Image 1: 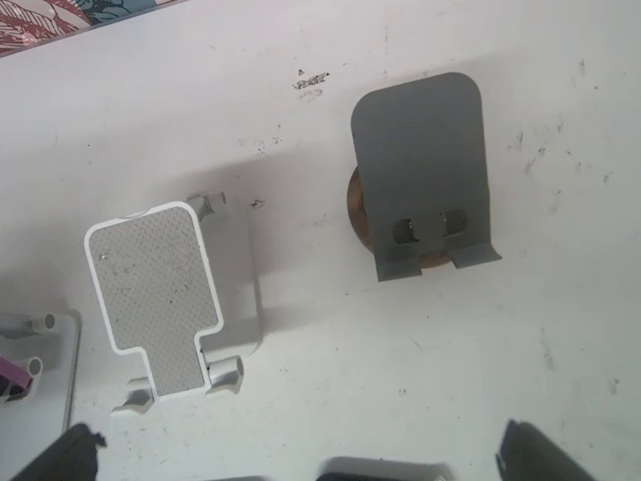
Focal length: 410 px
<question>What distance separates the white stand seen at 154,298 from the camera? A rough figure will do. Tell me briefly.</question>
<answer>Estimated at 0.22 metres.</answer>
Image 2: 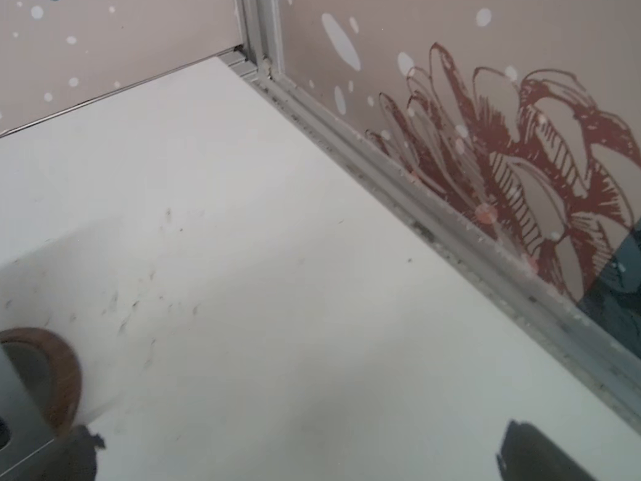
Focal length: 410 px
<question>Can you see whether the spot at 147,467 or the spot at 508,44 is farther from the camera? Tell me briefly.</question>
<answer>The spot at 508,44 is further away.</answer>
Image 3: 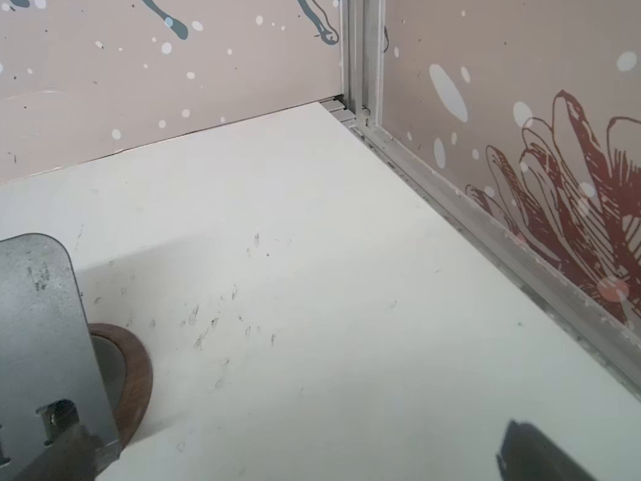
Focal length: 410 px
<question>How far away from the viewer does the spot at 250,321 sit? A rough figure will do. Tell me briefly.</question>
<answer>About 0.26 metres from the camera.</answer>
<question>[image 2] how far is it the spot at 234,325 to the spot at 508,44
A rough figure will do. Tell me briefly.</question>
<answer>Approximately 0.23 metres.</answer>
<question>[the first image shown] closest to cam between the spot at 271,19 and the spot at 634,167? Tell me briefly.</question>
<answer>The spot at 634,167 is the nearer one.</answer>
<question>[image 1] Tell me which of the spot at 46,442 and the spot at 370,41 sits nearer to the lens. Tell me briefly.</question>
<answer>Pretty sure it's the spot at 46,442.</answer>
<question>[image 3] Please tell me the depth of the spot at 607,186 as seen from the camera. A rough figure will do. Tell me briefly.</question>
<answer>The depth is 0.28 metres.</answer>
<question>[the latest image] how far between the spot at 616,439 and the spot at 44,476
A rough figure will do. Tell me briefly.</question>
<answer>Roughly 0.23 metres.</answer>
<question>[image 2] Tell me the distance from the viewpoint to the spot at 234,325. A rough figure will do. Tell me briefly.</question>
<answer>I'd estimate 0.26 metres.</answer>
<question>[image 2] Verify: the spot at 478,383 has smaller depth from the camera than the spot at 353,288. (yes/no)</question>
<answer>Yes.</answer>
